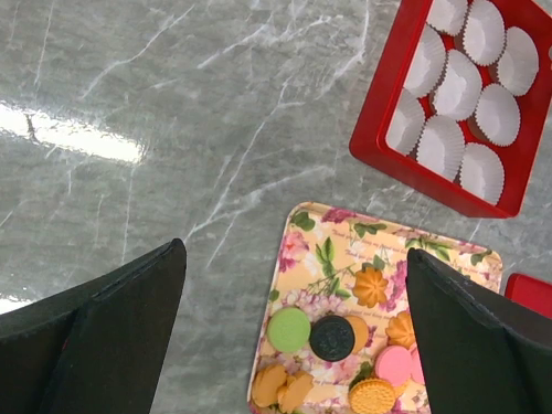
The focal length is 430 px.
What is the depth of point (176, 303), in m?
0.14
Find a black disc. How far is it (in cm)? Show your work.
Pixel: (331, 339)
Edges: (331, 315), (331, 361)
Size in the image = 361 - 315 = 46 px
Actual size ≈ 4.6 cm
Distance = focal length * actual size / size in the image = 430 * 4.6 / 46 = 43.0 cm
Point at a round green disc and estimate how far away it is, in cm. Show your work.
Pixel: (289, 327)
Edges: (272, 345), (304, 313)
Size in the image = sqrt((304 - 272)^2 + (345 - 313)^2) = 45 px
Actual size ≈ 4.3 cm
Distance = focal length * actual size / size in the image = 430 * 4.3 / 45 = 41.1 cm
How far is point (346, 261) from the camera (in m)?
0.46
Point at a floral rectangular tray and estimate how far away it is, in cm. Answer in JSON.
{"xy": [329, 242], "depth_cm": 44.9}
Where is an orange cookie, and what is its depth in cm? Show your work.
Pixel: (373, 399)
Edges: (349, 397), (395, 397)
Size in the image = 395 - 349 = 46 px
Actual size ≈ 4.8 cm
Distance = focal length * actual size / size in the image = 430 * 4.8 / 46 = 44.9 cm
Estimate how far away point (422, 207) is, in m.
0.50
